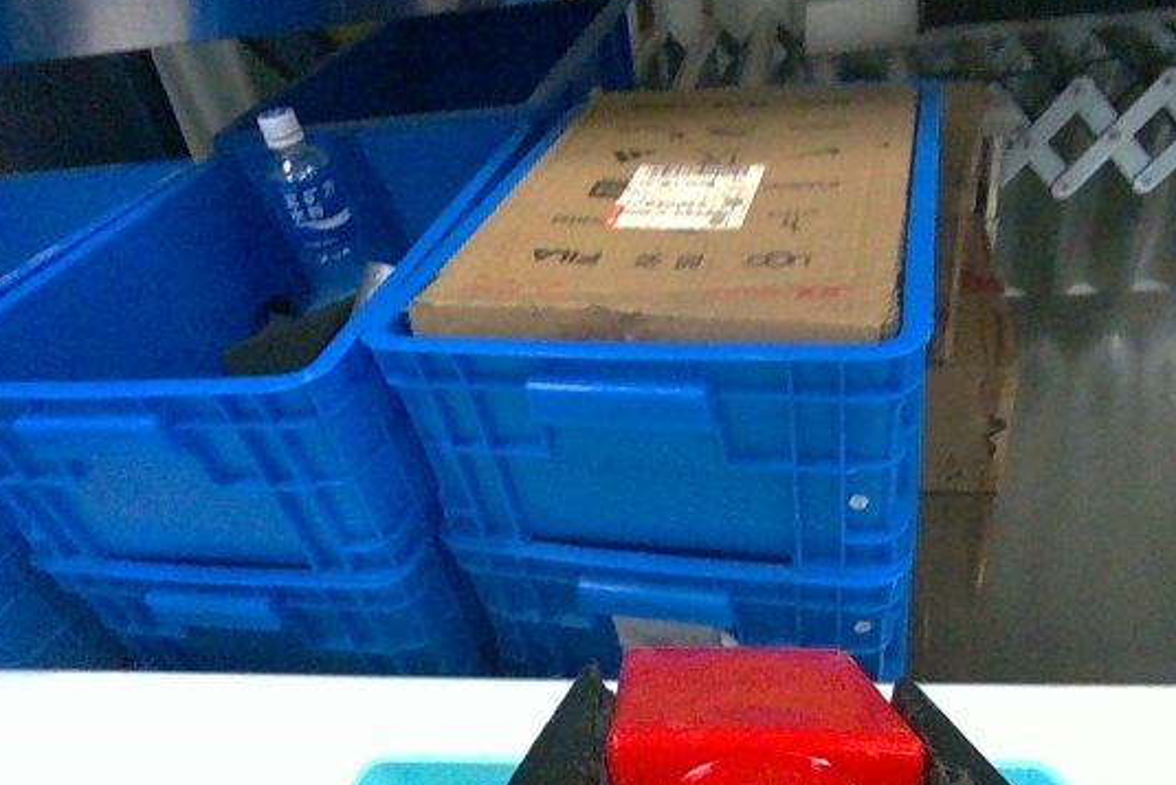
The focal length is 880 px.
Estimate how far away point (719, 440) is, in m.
0.49
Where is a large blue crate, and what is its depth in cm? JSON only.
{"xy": [752, 451], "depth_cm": 49.6}
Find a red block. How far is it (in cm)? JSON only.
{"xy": [763, 766], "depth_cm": 8.3}
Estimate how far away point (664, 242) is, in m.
0.58
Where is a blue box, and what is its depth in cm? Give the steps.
Position in the image: (201, 621)
Opposite edges: (93, 607), (473, 607)
Size in pixels = 473 - 93 = 380 px
Actual size: about 29.5 cm
Depth = focal length * actual size / size in pixels = 880 * 29.5 / 380 = 68.3 cm
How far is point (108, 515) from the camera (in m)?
0.60
